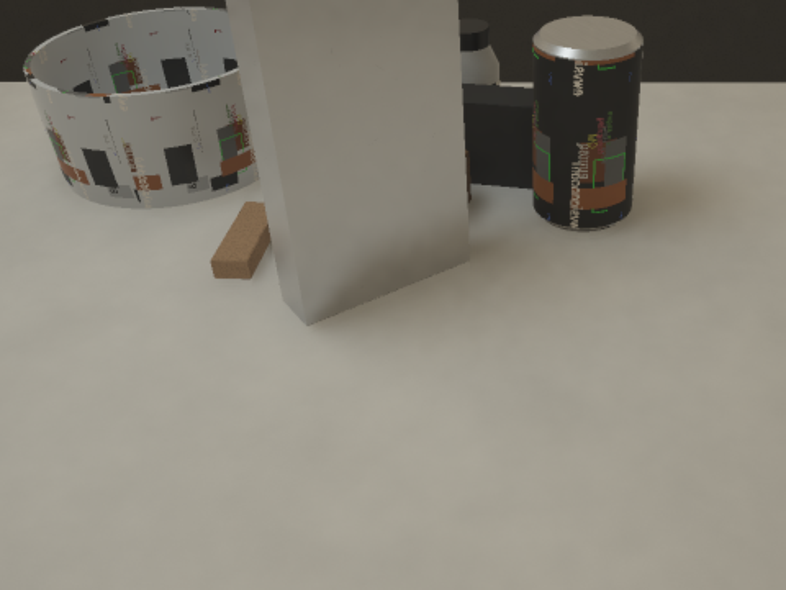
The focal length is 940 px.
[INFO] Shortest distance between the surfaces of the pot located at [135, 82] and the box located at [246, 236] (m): 0.04 m
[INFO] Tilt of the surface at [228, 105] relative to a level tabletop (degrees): 89 degrees
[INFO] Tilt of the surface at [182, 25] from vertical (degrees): 0 degrees
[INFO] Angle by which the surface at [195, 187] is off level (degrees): 85 degrees
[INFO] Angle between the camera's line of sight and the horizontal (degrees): 35 degrees
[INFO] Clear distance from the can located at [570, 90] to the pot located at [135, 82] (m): 0.20 m
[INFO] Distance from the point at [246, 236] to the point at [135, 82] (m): 0.25 m
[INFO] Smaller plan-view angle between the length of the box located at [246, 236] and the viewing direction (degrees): 13 degrees
